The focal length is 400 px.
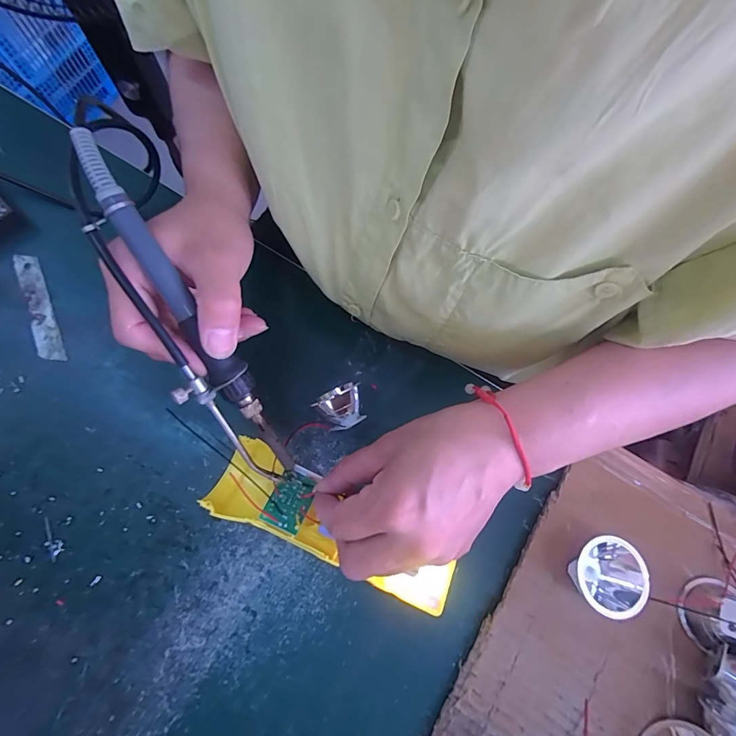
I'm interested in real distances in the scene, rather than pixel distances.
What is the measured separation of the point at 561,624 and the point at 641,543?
0.262 ft

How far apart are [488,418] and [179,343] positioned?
16.5cm

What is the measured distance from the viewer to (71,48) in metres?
1.126

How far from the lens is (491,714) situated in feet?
0.776

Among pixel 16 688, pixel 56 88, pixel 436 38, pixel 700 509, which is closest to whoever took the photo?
pixel 436 38

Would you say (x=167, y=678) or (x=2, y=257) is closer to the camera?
(x=167, y=678)

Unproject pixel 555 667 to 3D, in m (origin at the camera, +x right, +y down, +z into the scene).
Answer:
(0.115, 0.184, 0.247)

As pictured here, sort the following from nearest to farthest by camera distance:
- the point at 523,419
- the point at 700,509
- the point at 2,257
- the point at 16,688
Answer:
the point at 523,419, the point at 16,688, the point at 700,509, the point at 2,257

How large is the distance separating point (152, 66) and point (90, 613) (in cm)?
68.8

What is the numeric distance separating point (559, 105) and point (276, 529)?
249 mm

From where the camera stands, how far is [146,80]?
58.4 centimetres

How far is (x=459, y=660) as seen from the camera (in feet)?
0.827

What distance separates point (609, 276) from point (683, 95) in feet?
0.253

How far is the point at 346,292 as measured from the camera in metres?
0.269

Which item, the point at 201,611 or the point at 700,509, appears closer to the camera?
the point at 201,611

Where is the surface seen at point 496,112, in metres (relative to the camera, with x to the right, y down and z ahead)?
(0.047, -0.093, 0.146)

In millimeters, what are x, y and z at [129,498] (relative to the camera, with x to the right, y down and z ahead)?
(-162, 89, 271)

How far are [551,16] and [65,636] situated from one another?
383 mm

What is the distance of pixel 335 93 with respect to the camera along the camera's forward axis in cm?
18.2

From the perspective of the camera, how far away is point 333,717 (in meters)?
0.240

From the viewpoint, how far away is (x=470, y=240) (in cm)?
19.4

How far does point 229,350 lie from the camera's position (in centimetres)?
21.4
